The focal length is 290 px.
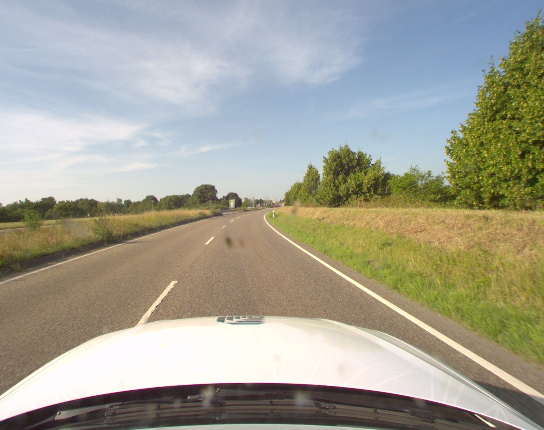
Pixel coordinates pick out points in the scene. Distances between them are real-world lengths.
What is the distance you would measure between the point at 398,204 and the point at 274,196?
48.1 meters

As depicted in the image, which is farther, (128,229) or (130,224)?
(130,224)

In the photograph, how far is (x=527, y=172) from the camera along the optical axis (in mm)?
8508

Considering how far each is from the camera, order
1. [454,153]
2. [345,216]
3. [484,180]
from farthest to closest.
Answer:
1. [345,216]
2. [454,153]
3. [484,180]

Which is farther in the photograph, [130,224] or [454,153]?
[130,224]

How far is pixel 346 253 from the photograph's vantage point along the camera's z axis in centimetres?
858

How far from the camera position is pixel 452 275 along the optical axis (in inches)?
225

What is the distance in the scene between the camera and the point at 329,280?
6.15 m

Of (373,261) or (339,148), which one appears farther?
(339,148)

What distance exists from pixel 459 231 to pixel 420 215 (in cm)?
183

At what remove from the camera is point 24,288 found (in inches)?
199

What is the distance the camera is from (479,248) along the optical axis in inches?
231

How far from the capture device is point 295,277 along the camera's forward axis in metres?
6.43

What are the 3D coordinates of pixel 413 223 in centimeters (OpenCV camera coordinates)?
(404, 24, 917)

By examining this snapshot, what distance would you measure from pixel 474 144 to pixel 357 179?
45.5 ft

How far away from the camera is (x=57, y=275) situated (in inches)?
238

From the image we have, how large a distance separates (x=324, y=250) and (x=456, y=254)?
157 inches

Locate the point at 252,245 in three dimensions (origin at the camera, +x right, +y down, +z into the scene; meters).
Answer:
(-0.83, 1.17, 11.52)

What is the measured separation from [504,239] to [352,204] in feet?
53.7

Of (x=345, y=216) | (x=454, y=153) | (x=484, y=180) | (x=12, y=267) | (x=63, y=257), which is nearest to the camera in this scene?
(x=12, y=267)

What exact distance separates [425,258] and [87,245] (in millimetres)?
10668

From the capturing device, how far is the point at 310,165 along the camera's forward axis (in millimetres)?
40371

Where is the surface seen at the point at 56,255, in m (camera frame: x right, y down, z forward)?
(-6.56, 1.22, 8.13)
